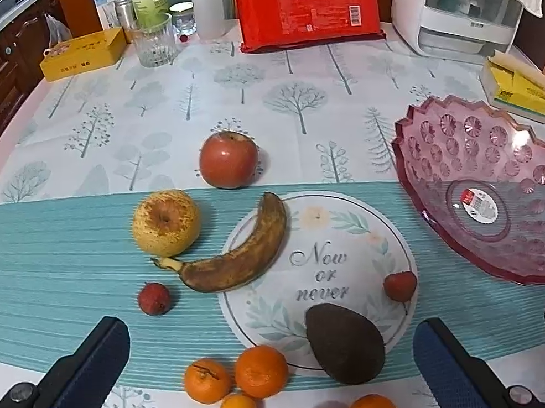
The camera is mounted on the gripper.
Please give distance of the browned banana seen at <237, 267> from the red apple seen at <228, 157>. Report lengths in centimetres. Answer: 12.3 centimeters
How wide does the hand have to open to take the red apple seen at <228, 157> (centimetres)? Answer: 6.4 centimeters
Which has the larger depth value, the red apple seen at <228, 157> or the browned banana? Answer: the red apple
